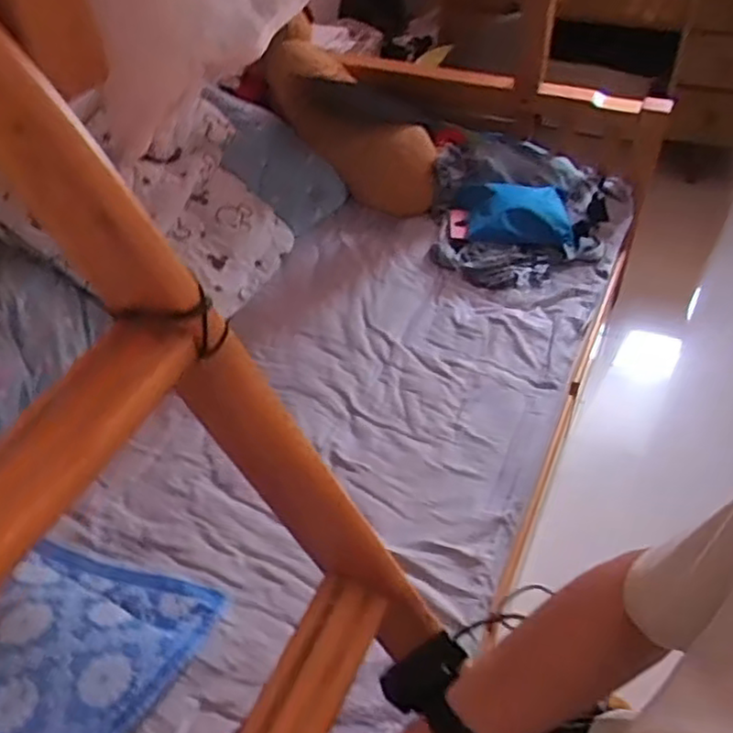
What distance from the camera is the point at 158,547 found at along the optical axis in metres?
1.29

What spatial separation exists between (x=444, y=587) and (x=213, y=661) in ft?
1.34

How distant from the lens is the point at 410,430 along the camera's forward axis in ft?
4.86

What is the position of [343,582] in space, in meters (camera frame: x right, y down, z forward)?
(-0.023, 0.210, 0.676)

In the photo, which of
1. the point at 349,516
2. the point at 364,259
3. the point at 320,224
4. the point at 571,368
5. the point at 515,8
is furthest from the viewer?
the point at 515,8

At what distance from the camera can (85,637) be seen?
1068 mm

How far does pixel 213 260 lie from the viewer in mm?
1750

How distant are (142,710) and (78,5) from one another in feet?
3.16

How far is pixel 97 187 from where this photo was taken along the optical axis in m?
0.45

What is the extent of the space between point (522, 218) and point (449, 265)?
9.58 inches

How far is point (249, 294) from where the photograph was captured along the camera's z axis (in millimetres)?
1750

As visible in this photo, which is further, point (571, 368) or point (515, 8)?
point (515, 8)

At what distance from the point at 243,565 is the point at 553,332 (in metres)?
0.90

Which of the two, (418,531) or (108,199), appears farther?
(418,531)

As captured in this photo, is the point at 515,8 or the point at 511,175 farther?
the point at 515,8

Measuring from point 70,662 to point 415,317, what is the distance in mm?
1036

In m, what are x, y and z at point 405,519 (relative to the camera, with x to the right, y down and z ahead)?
(0.075, 0.293, 1.333)

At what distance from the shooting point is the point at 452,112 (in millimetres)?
2036

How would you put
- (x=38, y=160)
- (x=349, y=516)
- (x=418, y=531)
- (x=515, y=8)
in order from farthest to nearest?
(x=515, y=8) > (x=418, y=531) > (x=349, y=516) > (x=38, y=160)

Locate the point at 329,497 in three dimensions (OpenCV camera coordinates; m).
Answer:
(-0.032, 0.113, 0.600)

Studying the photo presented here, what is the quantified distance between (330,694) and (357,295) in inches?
48.10

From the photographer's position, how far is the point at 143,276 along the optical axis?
48.1 cm

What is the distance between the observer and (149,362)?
1.593 feet
